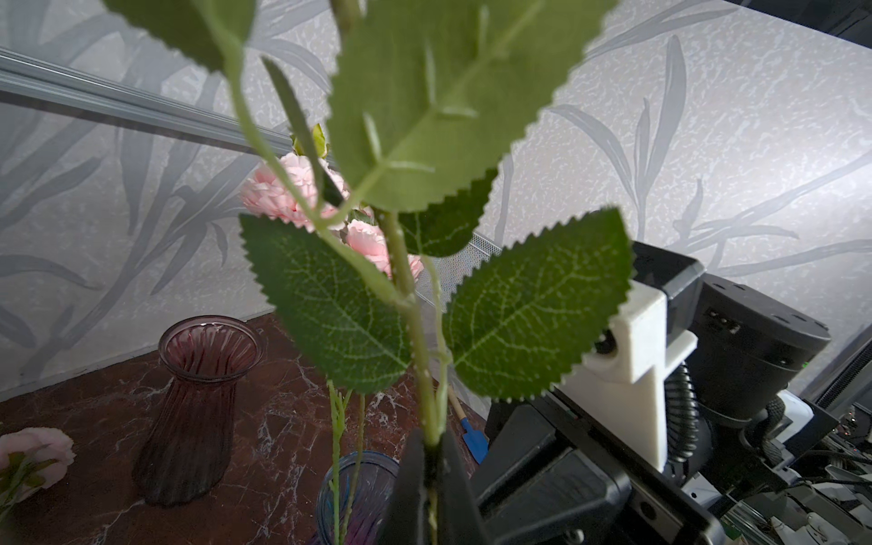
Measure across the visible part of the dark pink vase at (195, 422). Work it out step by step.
True size ≈ 22.4 cm
Opposite edges: (179, 504), (218, 316)
Size in pixels = sqrt((218 - 179)^2 + (504 - 316)^2) = 192 px
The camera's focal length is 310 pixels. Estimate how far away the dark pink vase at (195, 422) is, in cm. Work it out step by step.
Distance = focal length * true size / size in pixels = 310 * 22.4 / 192 = 36.2 cm
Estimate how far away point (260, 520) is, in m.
0.41
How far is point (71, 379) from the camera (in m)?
0.44
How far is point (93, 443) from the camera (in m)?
0.40
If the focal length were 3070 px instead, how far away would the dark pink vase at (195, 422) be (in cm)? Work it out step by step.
Distance = focal length * true size / size in pixels = 3070 * 22.4 / 192 = 358.2 cm
